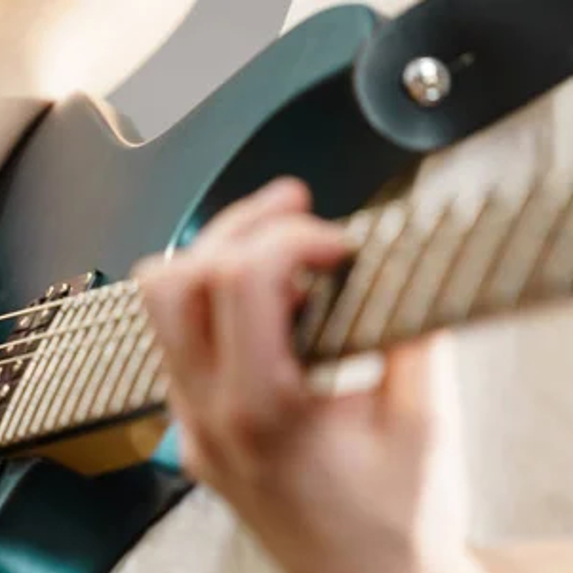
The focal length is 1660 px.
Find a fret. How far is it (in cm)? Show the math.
Position in the image: (360, 280)
Opposite edges: (324, 355), (396, 204)
Size in pixels = √((396 - 324)² + (355 - 204)²) = 167 px
Physical size ≈ 5.0 cm
Depth = focal length × physical size / size in pixels = 1660 × 5.0 / 167 = 49.7 cm
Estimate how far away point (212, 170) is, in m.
0.692
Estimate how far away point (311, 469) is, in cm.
46.7
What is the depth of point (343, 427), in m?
0.466
